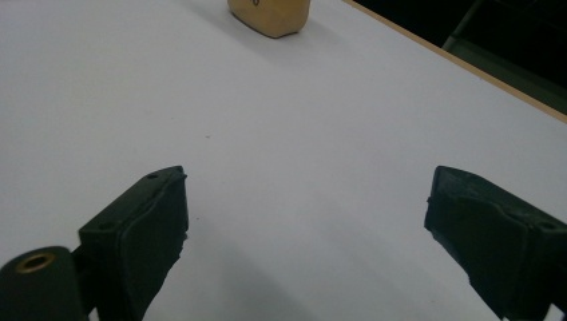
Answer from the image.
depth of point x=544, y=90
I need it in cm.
Estimated at 130.5 cm.
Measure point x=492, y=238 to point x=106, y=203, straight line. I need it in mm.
Close to 148 mm.
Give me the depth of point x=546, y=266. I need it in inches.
2.4 in from the camera.
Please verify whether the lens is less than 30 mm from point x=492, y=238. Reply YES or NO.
NO
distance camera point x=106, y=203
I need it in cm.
The camera is 13.5 cm from point x=106, y=203.
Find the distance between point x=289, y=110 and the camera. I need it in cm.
That's 21.9 cm.
